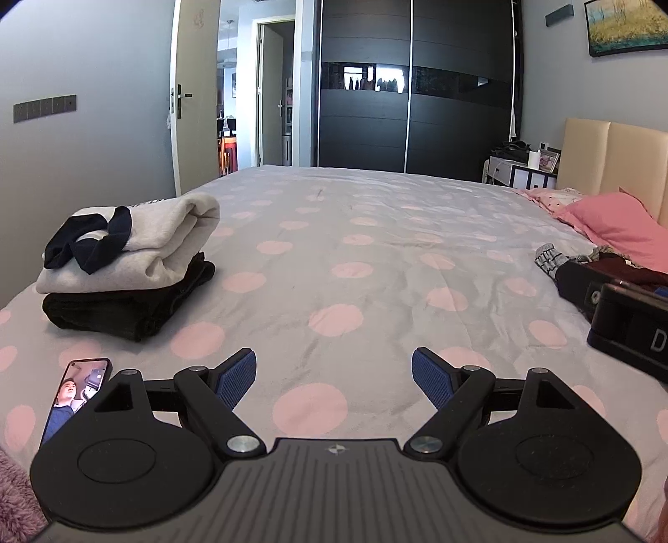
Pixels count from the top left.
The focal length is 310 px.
Input: distance from camera to pixel (130, 199)?
A. 4659 millimeters
B. 8127 millimeters
C. 1531 millimeters
D. 2670 millimeters
Output: C. 1531 millimeters
Input: Distance of pixel (449, 244) from the lens?
A. 349 millimeters
B. 671 millimeters
Output: B. 671 millimeters
Input: What's the depth of pixel (306, 81) in this frame?
A. 286 millimeters
B. 2044 millimeters
C. 1061 millimeters
D. 551 millimeters
Output: B. 2044 millimeters
Input: which one is more distant pixel (129, 336) or pixel (385, 148)
A. pixel (385, 148)
B. pixel (129, 336)
Output: A. pixel (385, 148)
Input: Distance of pixel (494, 357) from the lens?
A. 345 millimeters
B. 166 millimeters
C. 38 millimeters
D. 80 millimeters
Output: A. 345 millimeters
Input: How far off is pixel (494, 357) from pixel (129, 336)?
A. 457 millimeters
B. 956 millimeters
Output: A. 457 millimeters
Input: For this image, determine the depth of pixel (514, 206).
A. 657 millimeters
B. 1088 millimeters
C. 2985 millimeters
D. 1802 millimeters
Output: B. 1088 millimeters
